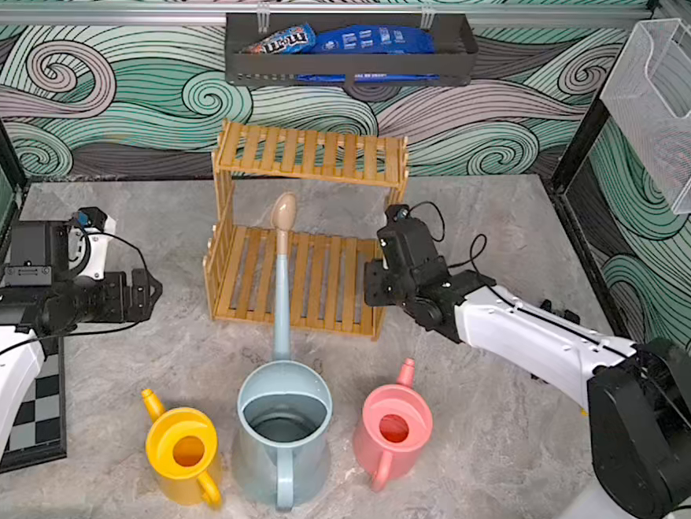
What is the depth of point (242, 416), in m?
0.692
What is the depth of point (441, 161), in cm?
124.0
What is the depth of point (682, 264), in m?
0.926
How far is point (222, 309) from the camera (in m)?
1.006
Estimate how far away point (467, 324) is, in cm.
62.8
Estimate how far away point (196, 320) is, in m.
1.013
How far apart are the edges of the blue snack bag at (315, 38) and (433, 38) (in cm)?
19.8
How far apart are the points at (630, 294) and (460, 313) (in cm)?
61.8
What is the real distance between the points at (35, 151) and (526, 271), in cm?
102.9
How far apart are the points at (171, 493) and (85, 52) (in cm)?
76.6
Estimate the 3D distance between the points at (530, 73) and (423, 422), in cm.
69.7
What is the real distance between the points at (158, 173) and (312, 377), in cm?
68.5
